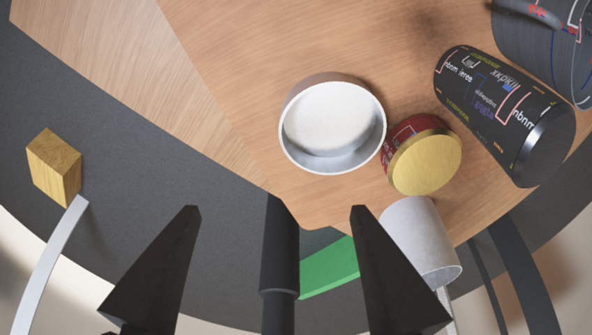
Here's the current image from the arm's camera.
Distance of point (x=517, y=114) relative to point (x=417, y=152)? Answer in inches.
4.2
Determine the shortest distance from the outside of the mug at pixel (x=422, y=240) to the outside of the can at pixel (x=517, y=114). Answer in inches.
5.0
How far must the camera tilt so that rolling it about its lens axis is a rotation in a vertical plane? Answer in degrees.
50
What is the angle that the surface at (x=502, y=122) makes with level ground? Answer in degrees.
90
